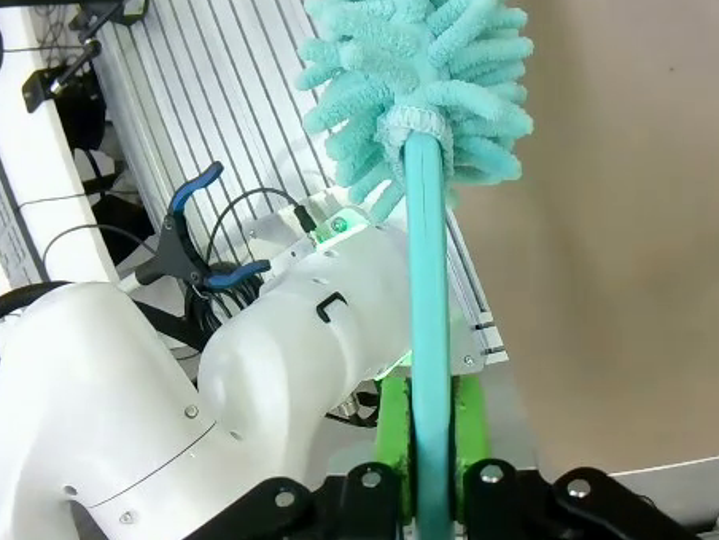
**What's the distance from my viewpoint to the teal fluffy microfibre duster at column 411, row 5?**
Approx. 14.5 centimeters.

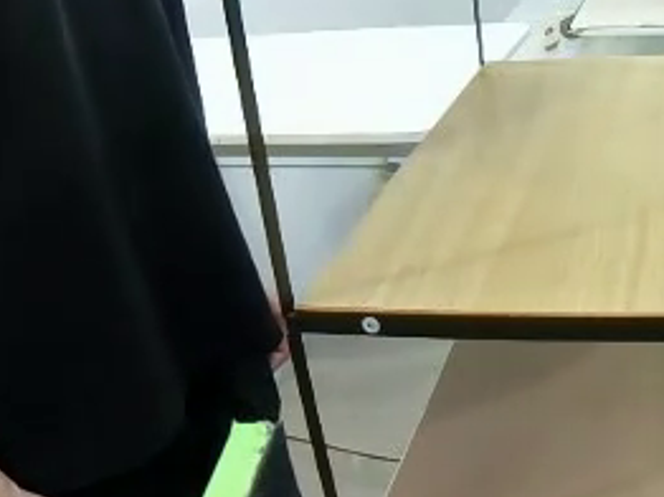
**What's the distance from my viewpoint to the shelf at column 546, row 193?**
Approx. 45.8 centimeters.

